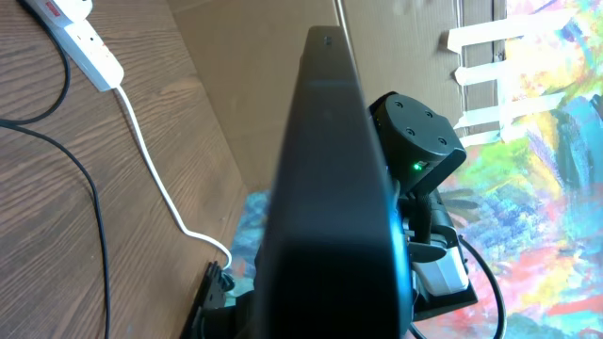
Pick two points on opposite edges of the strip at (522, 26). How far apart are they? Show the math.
Real span ≈ 35.0 cm
Edges: (447, 42), (571, 17)
Span in pixels = √((571 − 447)² + (42 − 17)²) = 126 px
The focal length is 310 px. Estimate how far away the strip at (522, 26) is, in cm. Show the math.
Depth = focal length × real span / span in pixels = 310 × 35.0 / 126 = 86.1 cm
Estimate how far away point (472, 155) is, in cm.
102.3
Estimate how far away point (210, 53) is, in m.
0.863
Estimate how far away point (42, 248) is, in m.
0.344
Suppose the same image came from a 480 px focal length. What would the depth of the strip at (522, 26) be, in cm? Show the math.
Depth = focal length × real span / span in pixels = 480 × 35.0 / 126 = 133.3 cm
